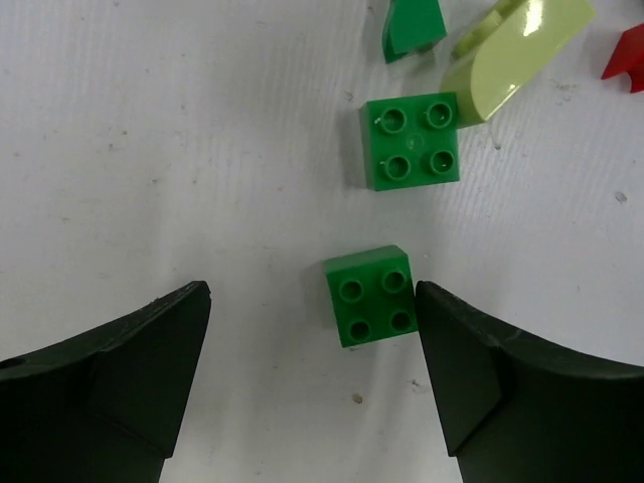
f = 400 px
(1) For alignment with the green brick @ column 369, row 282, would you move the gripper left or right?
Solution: right
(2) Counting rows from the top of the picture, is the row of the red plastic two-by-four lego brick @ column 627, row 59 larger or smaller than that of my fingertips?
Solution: smaller
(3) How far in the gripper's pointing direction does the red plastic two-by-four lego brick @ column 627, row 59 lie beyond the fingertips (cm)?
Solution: 6.6
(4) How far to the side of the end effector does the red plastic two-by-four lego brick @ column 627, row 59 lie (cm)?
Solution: right 12.0
